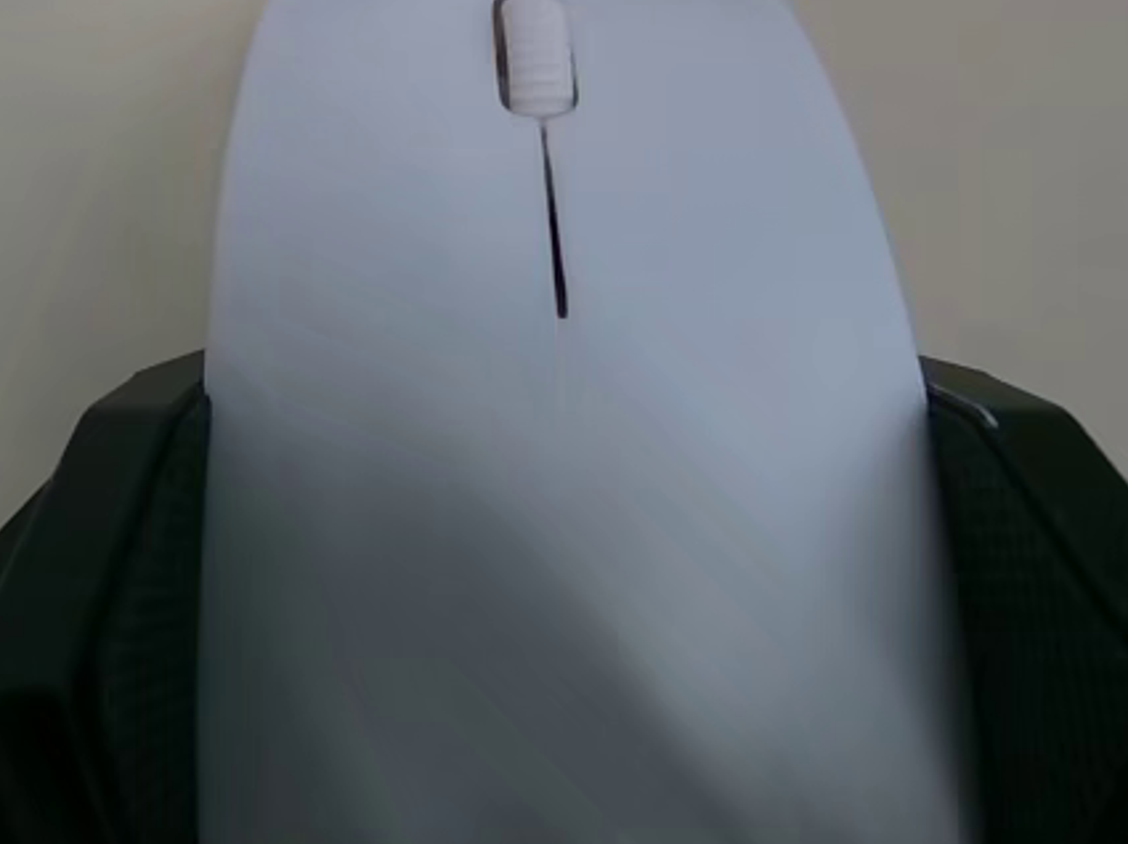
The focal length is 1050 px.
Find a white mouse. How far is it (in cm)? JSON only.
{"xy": [574, 622], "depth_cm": 7.1}
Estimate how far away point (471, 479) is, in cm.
7.4
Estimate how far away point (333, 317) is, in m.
0.080
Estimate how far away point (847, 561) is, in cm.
7.4
